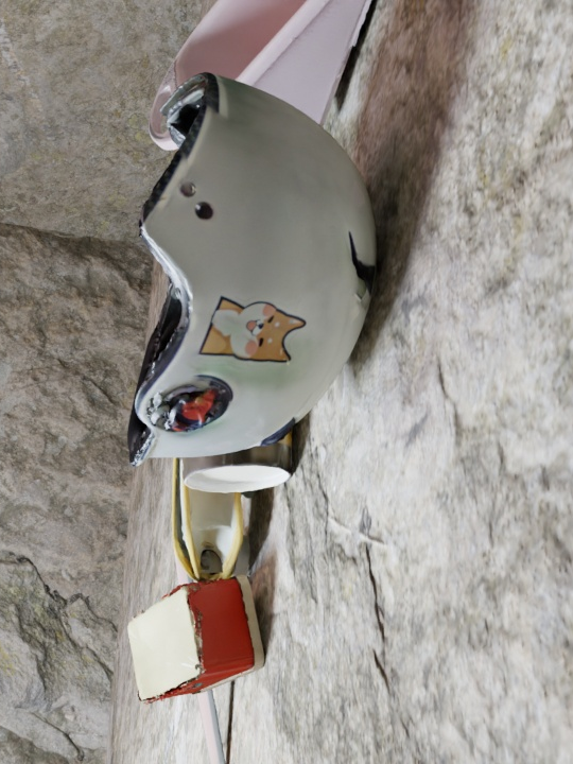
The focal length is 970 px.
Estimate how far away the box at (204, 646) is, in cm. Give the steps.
Endpoints: (130, 651), (258, 625)
Physical span ≈ 12.1 cm
Apparent span = √((258 - 130)² + (651 - 625)²) = 131 px
Distance from the camera = focal length · physical span / apparent span = 970 · 12.1 / 131 = 89.6 cm
